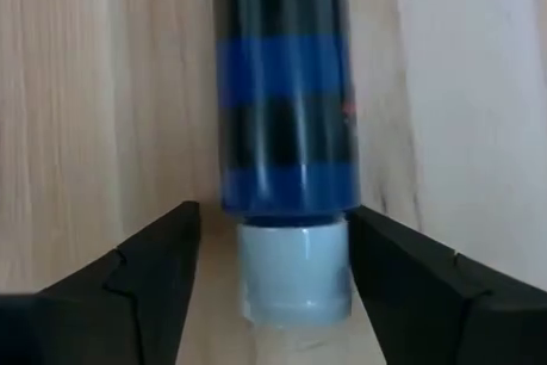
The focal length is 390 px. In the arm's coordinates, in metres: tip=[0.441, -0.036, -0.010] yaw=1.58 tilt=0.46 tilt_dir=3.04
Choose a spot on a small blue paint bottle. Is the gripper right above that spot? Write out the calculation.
Small blue paint bottle: at (280, 2)
Going straight down, the gripper lands at: (275, 218)
Gap right in the image ~ -0.003 m
Gap up in the image ~ 0.047 m
Image right, in the arm's axes = (cos(yaw), sin(yaw)) = (cos(1.58), sin(1.58)) = (-0.009, 1.000)
Image up, in the arm's axes = (-sin(yaw), cos(yaw)) = (-1.000, -0.009)
Move = gap right * image right + gap up * image up = -0.003 * (-0.009, 1.000) + 0.047 * (-1.000, -0.009) = (-0.047, -0.003) m
Goal = tip + move = (0.441, -0.036) + (-0.047, -0.003) = (0.394, -0.039) m
Length of the move = sqrt((-0.047)**2 + (-0.003)**2) = 0.047 m
Lined up (within 0.02 m)? 0.047 >= 0.02, so no
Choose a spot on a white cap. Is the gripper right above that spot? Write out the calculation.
White cap: at (293, 258)
Going straight down, the gripper lands at: (275, 218)
Gap right in the image ~ 0.000 m
Gap up in the image ~ -0.007 m
Image right, in the arm's axes = (cos(yaw), sin(yaw)) = (cos(1.58), sin(1.58)) = (-0.009, 1.000)
Image up, in the arm's axes = (-sin(yaw), cos(yaw)) = (-1.000, -0.009)
Move = gap right * image right + gap up * image up = 0.000 * (-0.009, 1.000) + (-0.007) * (-1.000, -0.009) = (0.007, 0.000) m
Goal = tip + move = (0.441, -0.036) + (0.007, 0.000) = (0.448, -0.036) m
Length of the move = sqrt(0.007**2 + 0.000**2) = 0.007 m
Lined up (within 0.02 m)? 0.007 < 0.02, so yes
